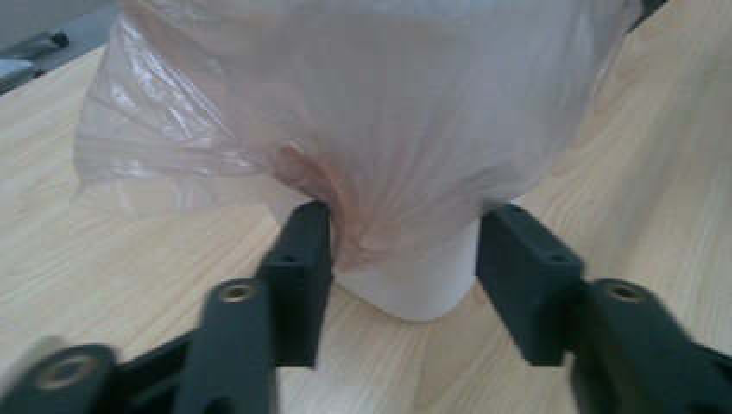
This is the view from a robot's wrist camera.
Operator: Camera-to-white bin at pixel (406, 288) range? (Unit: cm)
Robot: 15.7 centimeters
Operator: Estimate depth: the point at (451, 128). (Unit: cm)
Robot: 8.0 centimeters
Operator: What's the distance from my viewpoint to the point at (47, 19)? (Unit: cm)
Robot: 118.2 centimeters
